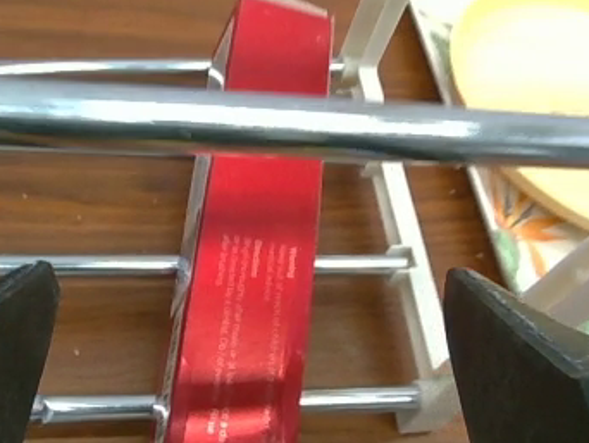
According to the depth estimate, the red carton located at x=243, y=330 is 8.1 inches from the camera.
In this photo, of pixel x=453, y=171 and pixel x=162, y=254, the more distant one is pixel x=453, y=171.
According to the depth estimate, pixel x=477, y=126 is 4.4 inches from the camera.
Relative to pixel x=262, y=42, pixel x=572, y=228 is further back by 3.8 inches.
